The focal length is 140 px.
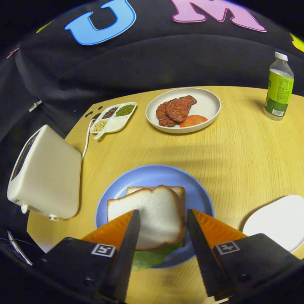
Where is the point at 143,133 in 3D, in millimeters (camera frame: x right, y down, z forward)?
(-22, -55, 356)

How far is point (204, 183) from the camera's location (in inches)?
8.42

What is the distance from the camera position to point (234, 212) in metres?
0.16

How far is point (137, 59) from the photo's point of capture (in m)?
0.42

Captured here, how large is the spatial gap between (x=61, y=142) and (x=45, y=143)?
0.06 m

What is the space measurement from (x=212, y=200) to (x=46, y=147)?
1.122 feet

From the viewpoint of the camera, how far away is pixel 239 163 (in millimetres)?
213

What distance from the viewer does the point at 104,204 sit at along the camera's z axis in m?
0.22

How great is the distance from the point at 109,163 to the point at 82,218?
6.46 inches

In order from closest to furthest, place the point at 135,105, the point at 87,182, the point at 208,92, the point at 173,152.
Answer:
the point at 173,152, the point at 87,182, the point at 208,92, the point at 135,105

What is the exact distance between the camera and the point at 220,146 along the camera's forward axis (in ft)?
0.82

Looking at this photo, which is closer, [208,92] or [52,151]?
[52,151]

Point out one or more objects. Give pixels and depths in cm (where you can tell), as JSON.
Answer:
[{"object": "white plate", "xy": [208, 105], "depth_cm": 33.7}, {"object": "white bread slice", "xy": [153, 211]}, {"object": "blue plate", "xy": [152, 175], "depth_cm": 24.3}, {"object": "green-labelled bottle", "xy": [278, 88]}, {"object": "white toaster", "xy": [45, 174], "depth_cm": 20.8}]

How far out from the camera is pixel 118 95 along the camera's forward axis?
2.043 feet

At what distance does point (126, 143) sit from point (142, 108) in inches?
6.99

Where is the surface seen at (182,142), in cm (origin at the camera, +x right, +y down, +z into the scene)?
(6.4, -2.4, 29.1)

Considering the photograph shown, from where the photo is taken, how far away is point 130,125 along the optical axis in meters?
0.40

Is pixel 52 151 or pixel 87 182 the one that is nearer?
pixel 52 151
